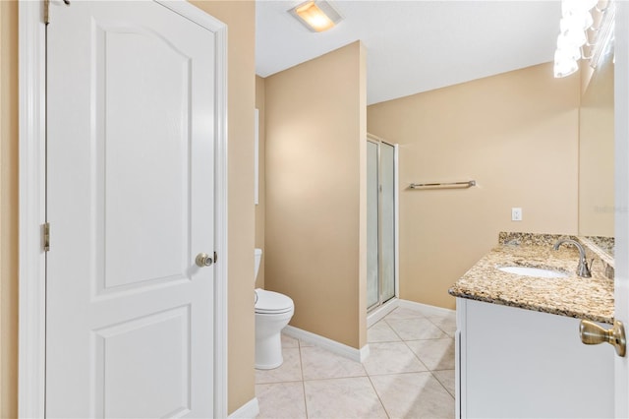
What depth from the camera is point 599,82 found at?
5.24ft

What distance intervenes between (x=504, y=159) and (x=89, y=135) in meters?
2.95

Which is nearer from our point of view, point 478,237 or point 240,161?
point 240,161

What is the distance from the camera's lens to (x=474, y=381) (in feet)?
3.71

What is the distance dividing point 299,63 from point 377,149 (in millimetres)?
1089

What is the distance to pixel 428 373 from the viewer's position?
2.01 metres

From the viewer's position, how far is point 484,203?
2.75 meters

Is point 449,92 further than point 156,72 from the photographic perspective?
Yes

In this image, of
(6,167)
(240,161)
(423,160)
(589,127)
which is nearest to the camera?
(6,167)

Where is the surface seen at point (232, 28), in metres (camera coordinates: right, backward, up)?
(-0.41, -1.48, 0.90)

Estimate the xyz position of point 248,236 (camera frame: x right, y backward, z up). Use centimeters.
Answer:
(-35, -157, -14)

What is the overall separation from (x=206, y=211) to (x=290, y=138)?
143 cm

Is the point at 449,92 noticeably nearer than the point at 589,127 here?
No

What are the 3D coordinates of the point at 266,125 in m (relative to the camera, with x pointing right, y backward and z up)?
(-0.45, -2.80, 0.79)

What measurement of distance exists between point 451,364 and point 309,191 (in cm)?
165

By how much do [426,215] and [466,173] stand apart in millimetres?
562

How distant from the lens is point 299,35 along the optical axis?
210 centimetres

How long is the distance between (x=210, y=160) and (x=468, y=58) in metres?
2.24

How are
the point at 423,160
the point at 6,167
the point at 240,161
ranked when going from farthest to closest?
the point at 423,160 > the point at 240,161 > the point at 6,167

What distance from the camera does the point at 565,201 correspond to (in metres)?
2.40

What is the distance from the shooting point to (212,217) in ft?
4.55

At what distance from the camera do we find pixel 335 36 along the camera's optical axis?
212cm

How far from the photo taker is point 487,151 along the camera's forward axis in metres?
2.72
